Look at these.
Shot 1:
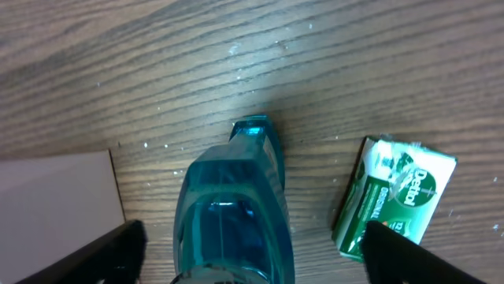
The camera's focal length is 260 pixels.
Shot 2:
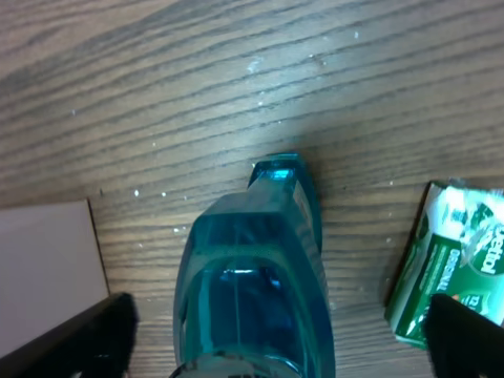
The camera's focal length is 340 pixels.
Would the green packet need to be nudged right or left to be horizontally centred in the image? left
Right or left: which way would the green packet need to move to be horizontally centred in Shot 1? left
